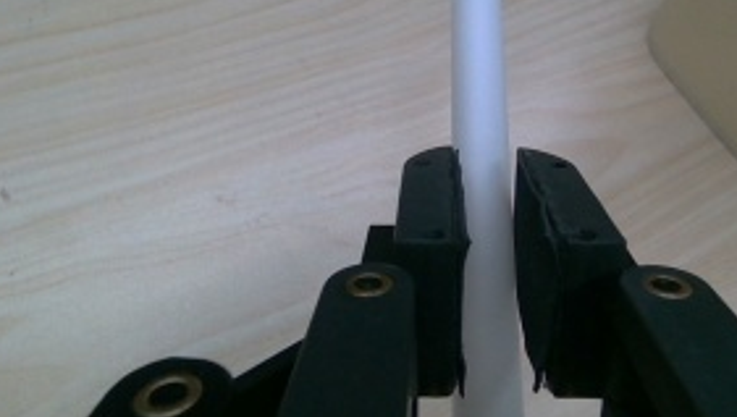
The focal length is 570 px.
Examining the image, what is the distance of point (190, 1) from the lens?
24.0cm

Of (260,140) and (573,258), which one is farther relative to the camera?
(260,140)

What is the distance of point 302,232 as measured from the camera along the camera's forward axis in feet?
0.641

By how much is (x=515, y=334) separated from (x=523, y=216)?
0.020 m

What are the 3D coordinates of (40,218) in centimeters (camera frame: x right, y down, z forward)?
(-10.6, 0.3, 20.0)

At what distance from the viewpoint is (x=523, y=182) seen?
0.324 feet

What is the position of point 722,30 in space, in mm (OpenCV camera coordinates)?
(125, -63, 183)

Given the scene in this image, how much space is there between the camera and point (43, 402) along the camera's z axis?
0.176m

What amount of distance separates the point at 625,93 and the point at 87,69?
0.209 meters

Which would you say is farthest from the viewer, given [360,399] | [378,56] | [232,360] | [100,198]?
[378,56]

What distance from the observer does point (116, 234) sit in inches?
7.73

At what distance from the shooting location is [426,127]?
0.212m

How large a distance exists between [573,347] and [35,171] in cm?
19.3

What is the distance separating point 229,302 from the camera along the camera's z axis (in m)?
0.186

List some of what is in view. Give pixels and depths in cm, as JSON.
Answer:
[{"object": "white rod", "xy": [478, 53], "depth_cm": 13.0}]

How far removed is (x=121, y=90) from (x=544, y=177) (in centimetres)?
18.0

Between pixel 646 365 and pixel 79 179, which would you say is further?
pixel 79 179

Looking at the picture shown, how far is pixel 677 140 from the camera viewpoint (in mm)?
208
